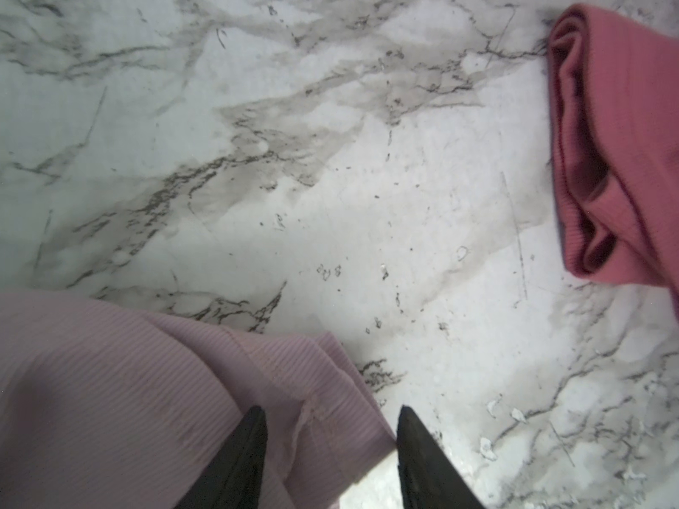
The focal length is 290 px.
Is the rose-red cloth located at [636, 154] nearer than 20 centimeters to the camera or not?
yep
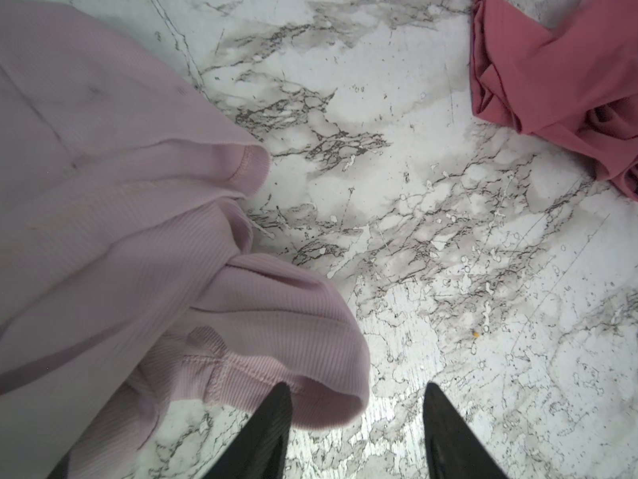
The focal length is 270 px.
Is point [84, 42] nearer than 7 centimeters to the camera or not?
nope
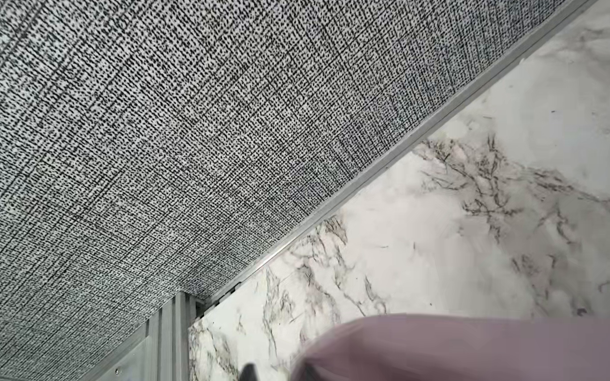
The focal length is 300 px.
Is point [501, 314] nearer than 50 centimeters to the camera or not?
yep
